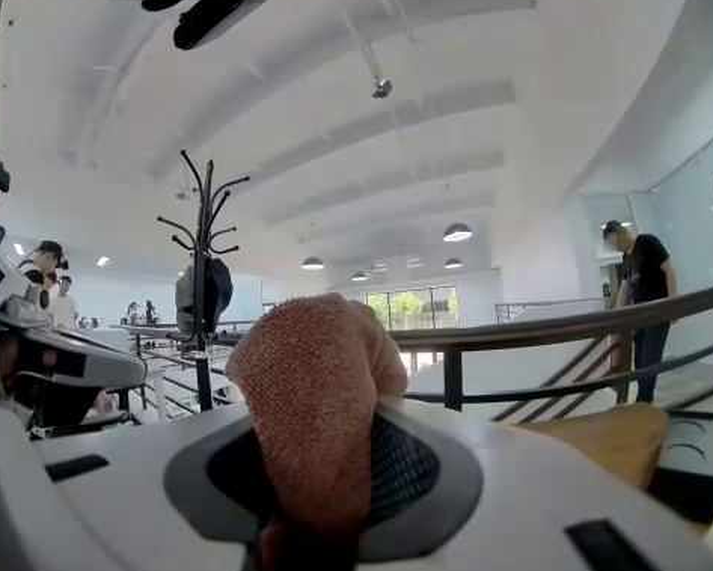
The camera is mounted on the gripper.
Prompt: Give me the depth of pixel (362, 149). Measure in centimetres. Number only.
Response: 372

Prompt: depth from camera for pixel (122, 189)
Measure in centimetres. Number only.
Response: 280

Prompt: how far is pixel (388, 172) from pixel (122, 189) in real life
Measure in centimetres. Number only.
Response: 524

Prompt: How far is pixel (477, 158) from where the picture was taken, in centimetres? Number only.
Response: 389

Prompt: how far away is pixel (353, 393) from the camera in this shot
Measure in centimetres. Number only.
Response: 8

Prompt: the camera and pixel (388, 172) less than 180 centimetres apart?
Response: no

